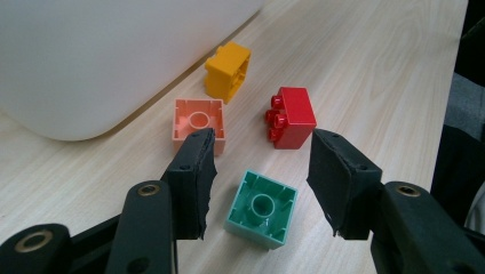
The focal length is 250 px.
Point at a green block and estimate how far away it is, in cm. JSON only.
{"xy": [257, 220], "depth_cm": 13.1}
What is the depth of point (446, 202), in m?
0.27
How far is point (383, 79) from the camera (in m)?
0.24
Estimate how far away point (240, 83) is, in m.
0.20
